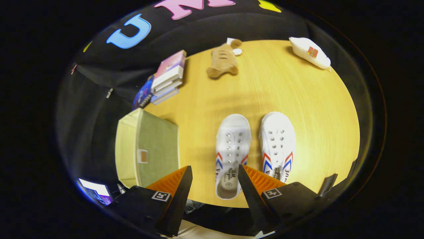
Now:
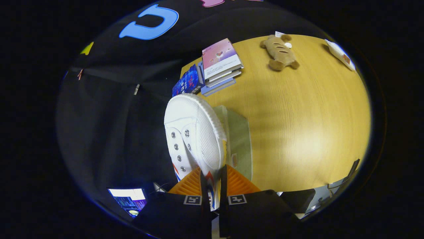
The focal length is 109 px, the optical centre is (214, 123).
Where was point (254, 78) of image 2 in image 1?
[193, 88]
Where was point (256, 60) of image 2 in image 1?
[202, 70]
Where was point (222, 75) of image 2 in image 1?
[165, 85]
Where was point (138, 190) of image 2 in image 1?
[102, 186]
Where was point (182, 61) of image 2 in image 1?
[151, 71]
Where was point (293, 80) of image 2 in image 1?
[228, 87]
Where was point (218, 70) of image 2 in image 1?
[161, 80]
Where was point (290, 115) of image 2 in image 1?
[216, 122]
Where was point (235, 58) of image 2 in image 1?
[176, 69]
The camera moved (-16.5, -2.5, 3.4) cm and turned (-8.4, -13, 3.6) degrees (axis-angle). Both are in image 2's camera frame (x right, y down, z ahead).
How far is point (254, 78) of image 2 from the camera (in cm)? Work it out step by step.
In image 1: (193, 88)
Lens distortion: too large to triangulate
Depth ≈ 38.0 cm
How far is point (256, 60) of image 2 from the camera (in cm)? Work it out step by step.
In image 1: (202, 70)
Lens distortion: too large to triangulate
Depth ≈ 37.8 cm
